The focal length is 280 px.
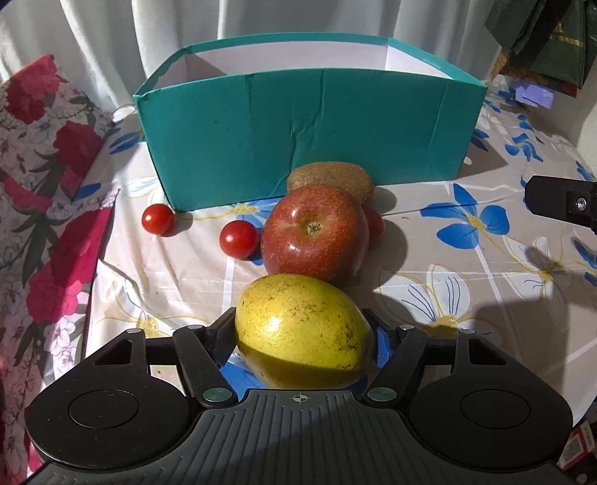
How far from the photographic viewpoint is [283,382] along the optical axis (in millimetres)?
103

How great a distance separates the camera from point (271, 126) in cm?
18.0

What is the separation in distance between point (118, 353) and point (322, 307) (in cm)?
7.8

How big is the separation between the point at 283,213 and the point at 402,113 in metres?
0.128

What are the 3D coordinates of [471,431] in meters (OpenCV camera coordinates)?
(0.039, 0.041, 0.043)

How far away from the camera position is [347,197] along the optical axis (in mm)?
154

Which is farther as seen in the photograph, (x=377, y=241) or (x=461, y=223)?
(x=461, y=223)

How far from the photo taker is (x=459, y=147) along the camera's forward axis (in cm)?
22.4

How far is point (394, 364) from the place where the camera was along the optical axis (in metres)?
0.074

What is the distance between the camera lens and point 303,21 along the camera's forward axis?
1.235 ft

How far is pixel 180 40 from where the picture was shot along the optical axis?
33.1 centimetres

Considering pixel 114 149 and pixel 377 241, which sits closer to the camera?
pixel 377 241

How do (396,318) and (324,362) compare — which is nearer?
(324,362)

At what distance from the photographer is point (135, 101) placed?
5.59 inches

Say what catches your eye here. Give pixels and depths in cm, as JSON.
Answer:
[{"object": "teal box", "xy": [299, 138], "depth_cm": 19.3}, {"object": "floral cloth", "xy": [466, 261], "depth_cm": 19.3}, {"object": "apple", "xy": [315, 233], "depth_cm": 14.9}]

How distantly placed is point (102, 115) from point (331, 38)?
0.359 metres

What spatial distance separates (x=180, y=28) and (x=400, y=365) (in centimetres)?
50.6

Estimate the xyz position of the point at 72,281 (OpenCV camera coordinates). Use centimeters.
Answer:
(-19.0, 2.9, 17.6)
